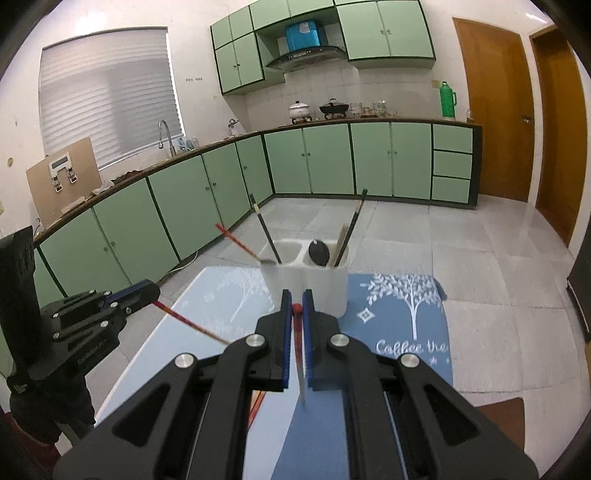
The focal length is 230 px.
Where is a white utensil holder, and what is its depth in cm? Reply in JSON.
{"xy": [298, 274], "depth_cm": 35.6}
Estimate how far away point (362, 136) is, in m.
1.786
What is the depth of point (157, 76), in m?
1.470
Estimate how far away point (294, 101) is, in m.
2.365
